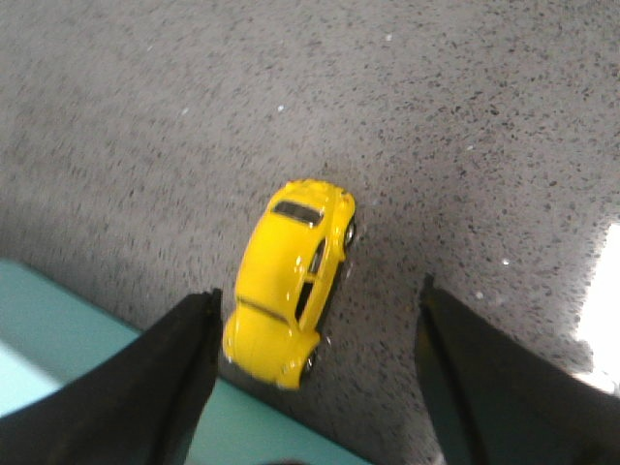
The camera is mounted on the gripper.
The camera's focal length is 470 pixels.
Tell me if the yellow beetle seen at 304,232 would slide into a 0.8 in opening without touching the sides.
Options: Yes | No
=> No
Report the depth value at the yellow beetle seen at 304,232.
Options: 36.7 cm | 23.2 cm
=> 23.2 cm
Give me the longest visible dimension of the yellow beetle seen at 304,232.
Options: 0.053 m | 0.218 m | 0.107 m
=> 0.107 m
